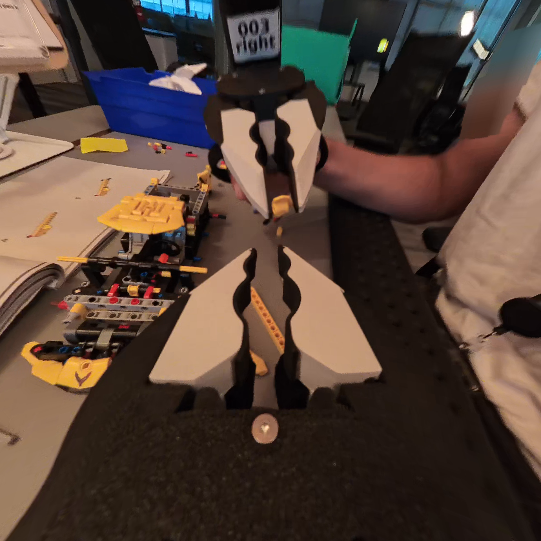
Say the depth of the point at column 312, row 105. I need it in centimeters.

16.6 cm

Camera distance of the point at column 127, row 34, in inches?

44.6 in

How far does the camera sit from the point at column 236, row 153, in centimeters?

14.4 cm

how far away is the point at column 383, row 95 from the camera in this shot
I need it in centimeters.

115.7 cm

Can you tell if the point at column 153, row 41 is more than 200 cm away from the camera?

yes

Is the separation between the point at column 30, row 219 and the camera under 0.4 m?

yes

